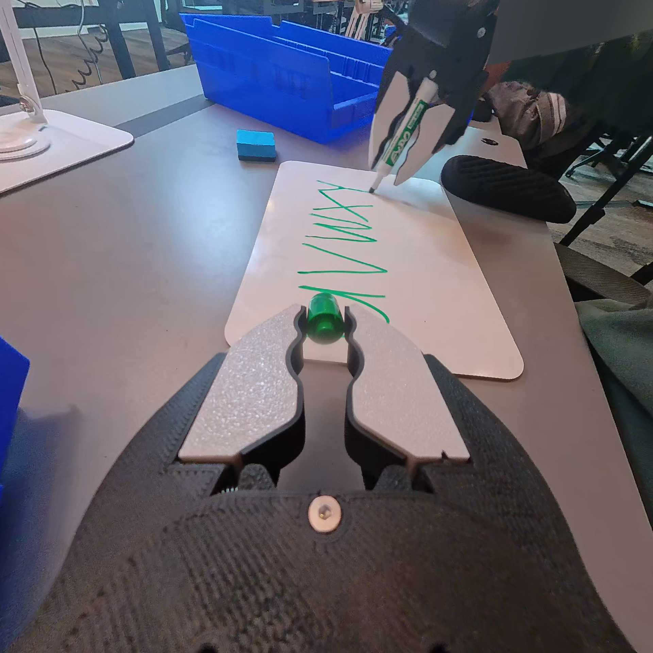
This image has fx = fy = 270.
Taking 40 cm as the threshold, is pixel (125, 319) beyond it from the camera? No
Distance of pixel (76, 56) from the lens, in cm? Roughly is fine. Approx. 276 cm
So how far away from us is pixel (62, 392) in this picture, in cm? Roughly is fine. Approx. 16 cm
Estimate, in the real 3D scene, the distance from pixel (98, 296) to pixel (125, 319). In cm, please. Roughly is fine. Approx. 3 cm
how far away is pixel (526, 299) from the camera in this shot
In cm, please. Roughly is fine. Approx. 26 cm
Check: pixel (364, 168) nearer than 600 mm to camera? Yes
